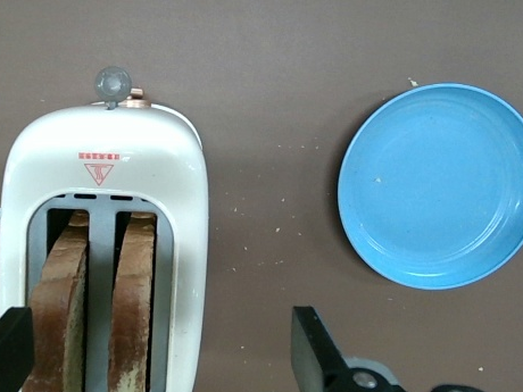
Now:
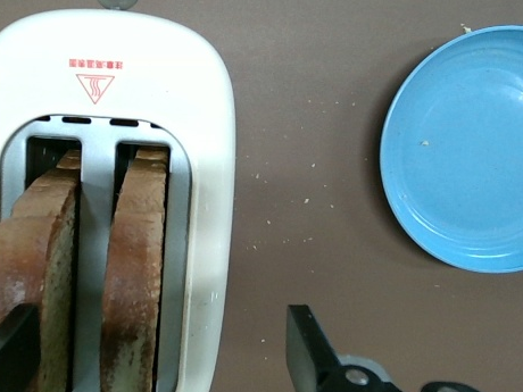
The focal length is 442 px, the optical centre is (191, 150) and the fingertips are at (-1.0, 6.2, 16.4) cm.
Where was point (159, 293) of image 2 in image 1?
[148, 336]
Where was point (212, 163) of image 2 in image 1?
[189, 226]
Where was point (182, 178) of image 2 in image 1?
[166, 238]
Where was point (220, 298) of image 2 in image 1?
[197, 327]
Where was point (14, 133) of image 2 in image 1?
[38, 207]
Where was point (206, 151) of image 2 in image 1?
[185, 217]
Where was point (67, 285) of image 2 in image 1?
[80, 322]
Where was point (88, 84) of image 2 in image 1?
[93, 171]
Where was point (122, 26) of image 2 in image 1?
[118, 124]
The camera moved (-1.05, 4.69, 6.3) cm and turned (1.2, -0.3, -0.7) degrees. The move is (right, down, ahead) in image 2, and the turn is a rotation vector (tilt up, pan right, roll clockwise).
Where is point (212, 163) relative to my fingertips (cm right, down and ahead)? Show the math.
In image 1: (189, 226)
Lens distortion: small
Without the rotation = (189, 226) rotated by (-1.2, 0.3, 0.7) degrees = (190, 236)
Parallax in y = 236 - 163 = 73 px
Pixels from centre = 236 - 150 = 86 px
Depth = (focal length * move down - pixels from centre * move ahead) / parallax = (442 * 4.69 - 86 * 6.3) / 73 = (2072.98 - 541.8) / 73 = 1531.18 / 73 = 21.0 cm
Right of the camera = (x - centre x) * depth / focal length = (212 - 191) * 21.0 / 442 = 1.0 cm
Down from the camera = (y - centre y) * depth / focal length = (163 - 150) * 21.0 / 442 = 0.6 cm
From the fingertips = (right, down, depth) - fingertips = (1.0, 0.6, 21.0) - (-1.0, 6.2, 16.4) = (2.0, -5.6, 4.6) cm
Is that point where the fingertips would close? no
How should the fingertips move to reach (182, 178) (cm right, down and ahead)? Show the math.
In image 1: (166, 238)
Lens distortion: small
Without the rotation = (166, 238) rotated by (-1.2, 0.3, 0.7) degrees = (167, 247)
Parallax in y = 247 - 178 = 69 px
Pixels from centre = 247 - 150 = 97 px
Depth = (focal length * move down - pixels from centre * move ahead) / parallax = (442 * 4.69 - 97 * 6.3) / 69 = (2072.98 - 611.1) / 69 = 1461.88 / 69 = 21.2 cm
Right of the camera = (x - centre x) * depth / focal length = (182 - 191) * 21.2 / 442 = -0.4 cm
Down from the camera = (y - centre y) * depth / focal length = (178 - 150) * 21.2 / 442 = 1.3 cm
From the fingertips = (right, down, depth) - fingertips = (-0.4, 1.3, 21.2) - (-1.0, 6.2, 16.4) = (0.6, -4.9, 4.8) cm
Is that point where the fingertips would close? no
